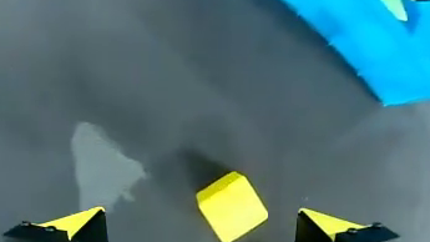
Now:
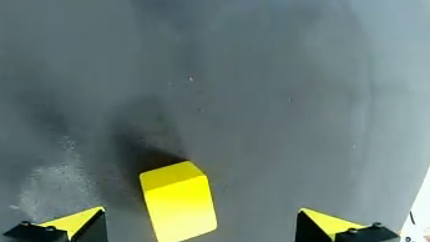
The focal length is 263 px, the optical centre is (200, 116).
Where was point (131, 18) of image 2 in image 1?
[270, 150]
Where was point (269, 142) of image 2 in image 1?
hidden
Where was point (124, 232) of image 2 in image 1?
out of view
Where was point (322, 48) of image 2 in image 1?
[399, 164]
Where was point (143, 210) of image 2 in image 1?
out of view
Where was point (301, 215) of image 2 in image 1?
on the gripper
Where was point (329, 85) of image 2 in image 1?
[400, 194]
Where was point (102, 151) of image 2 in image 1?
out of view
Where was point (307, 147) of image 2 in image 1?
hidden
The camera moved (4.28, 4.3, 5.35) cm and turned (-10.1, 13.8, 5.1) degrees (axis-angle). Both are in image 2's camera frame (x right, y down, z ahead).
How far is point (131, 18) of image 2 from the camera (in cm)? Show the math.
Match in image 1: (270, 150)
Lens distortion: too large to triangulate
Depth ≈ 13.3 cm
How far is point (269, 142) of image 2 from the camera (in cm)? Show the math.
Match in image 1: hidden, so can't triangulate
Depth ≈ 16.1 cm
